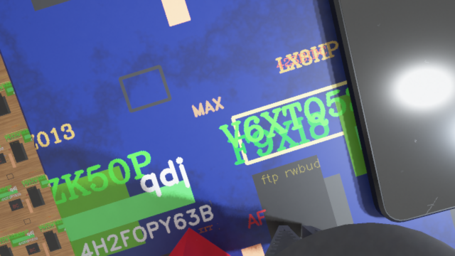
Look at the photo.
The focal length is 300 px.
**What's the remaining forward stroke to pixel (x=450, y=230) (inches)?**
0.2

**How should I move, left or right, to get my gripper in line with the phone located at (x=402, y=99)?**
right

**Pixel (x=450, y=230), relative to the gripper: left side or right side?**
right

